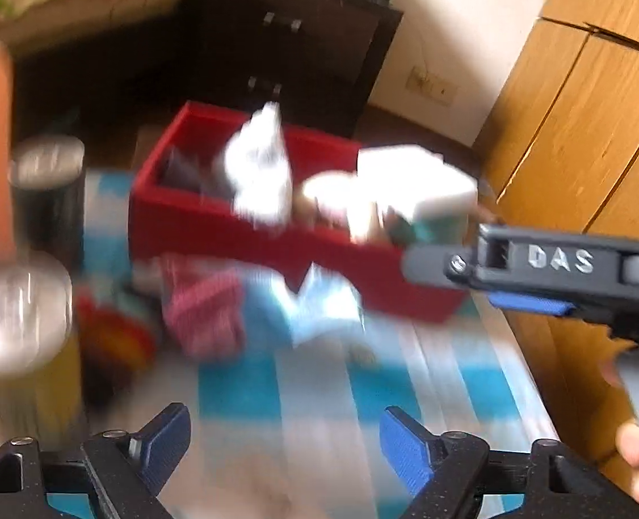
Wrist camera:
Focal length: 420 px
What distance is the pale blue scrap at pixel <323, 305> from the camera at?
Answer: 25.0 cm
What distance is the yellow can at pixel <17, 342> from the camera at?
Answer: 11.6 cm
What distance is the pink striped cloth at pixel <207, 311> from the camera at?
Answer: 24.0 cm
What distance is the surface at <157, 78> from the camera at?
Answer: 102.5 cm
